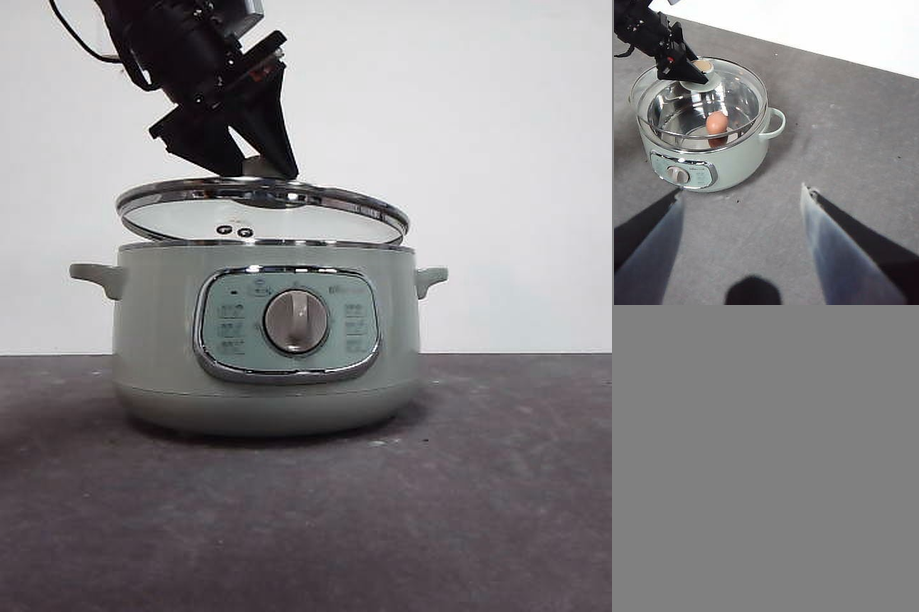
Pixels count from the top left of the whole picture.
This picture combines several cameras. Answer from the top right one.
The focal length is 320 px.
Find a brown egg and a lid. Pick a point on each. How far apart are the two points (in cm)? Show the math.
Brown egg: pixel (716, 122), depth ~ 62.1 cm
Lid: pixel (701, 99), depth ~ 65.3 cm
Difference across the image ~ 5.8 cm
Depth difference = 65.3 - 62.1 = 3.2 cm
Straight-line distance = sqrt(difference across the image**2 + depth difference**2) = sqrt(5.8**2 + 3.2**2) = 6.6 cm
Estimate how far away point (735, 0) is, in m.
0.918
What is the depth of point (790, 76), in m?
0.832
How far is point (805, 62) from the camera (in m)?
0.871
